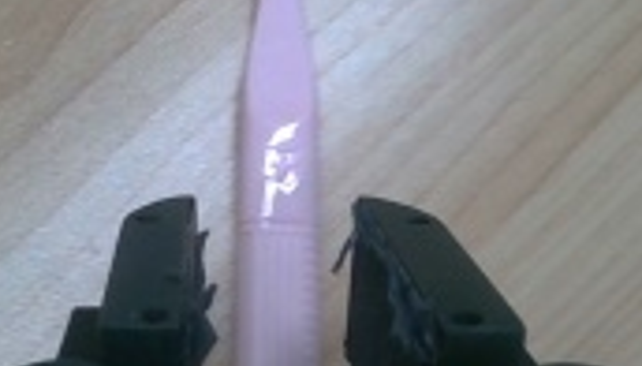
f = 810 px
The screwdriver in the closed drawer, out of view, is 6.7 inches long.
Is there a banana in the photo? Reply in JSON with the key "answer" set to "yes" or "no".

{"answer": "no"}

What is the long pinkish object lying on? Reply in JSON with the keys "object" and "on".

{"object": "long pinkish object", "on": "wood-grain surface"}

Is the spot at pixel [278, 207] less than 0.056 m from the camera? Answer yes or no.

no

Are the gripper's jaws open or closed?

The gripper's jaws are open.

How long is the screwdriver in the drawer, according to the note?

The screwdriver in the drawer is 6.7 inches long.

